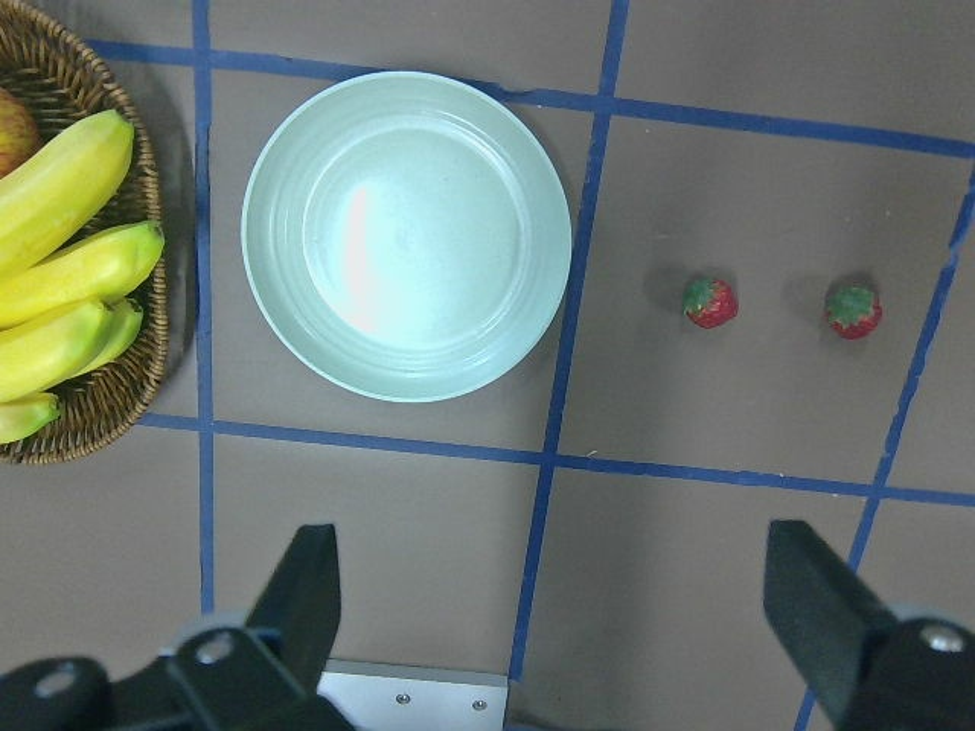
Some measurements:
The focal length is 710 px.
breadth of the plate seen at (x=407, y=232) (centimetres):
19.5
